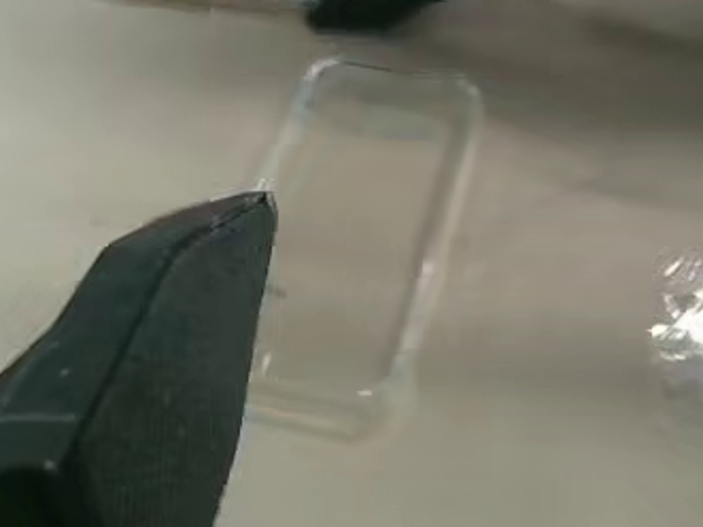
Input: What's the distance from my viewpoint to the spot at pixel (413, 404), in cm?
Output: Approx. 20.8cm.
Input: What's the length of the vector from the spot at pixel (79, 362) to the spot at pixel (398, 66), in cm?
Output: Approx. 23.2cm.
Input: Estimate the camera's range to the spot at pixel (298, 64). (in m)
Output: Approx. 0.286m.
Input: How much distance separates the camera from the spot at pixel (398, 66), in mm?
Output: Approx. 284mm.
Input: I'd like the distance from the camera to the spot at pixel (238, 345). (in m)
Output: Approx. 0.093m.
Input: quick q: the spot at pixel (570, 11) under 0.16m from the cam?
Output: No.
